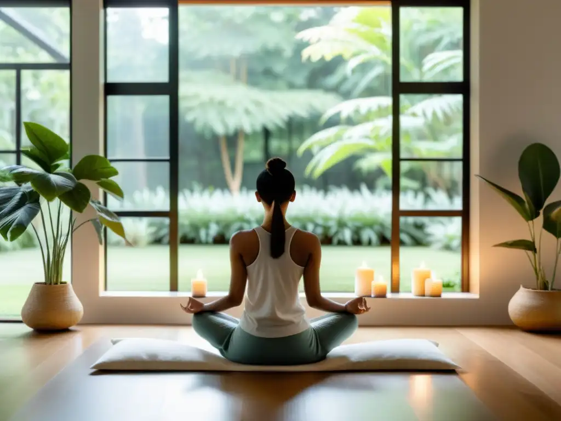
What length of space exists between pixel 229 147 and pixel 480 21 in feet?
16.8

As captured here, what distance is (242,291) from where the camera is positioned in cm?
260

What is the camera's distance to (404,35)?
157 inches

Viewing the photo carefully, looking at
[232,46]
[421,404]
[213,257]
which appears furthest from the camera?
[232,46]

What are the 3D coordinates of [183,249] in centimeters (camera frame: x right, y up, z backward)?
(-119, -48, -741)

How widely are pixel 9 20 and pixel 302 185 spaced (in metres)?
4.70

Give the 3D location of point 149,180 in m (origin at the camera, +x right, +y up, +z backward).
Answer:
(-0.87, 0.20, -4.01)

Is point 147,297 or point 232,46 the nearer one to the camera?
point 147,297

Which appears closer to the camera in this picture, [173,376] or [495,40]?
[173,376]

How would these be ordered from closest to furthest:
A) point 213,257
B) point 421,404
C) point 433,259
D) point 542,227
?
point 421,404
point 542,227
point 433,259
point 213,257

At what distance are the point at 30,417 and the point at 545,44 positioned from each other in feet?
11.6

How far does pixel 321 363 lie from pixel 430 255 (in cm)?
231

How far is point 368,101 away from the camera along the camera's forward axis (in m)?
6.85

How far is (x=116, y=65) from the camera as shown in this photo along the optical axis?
13.1ft

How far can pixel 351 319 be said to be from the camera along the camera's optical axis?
8.75ft

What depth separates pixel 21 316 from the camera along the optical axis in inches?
145

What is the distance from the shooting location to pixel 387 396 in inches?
89.4

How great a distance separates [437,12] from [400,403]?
2.77 metres

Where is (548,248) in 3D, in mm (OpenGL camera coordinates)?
(1688, -240, -3797)

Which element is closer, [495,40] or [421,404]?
[421,404]

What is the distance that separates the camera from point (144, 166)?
400 cm

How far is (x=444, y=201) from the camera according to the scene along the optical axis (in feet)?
13.1

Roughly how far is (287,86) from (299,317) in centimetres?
677
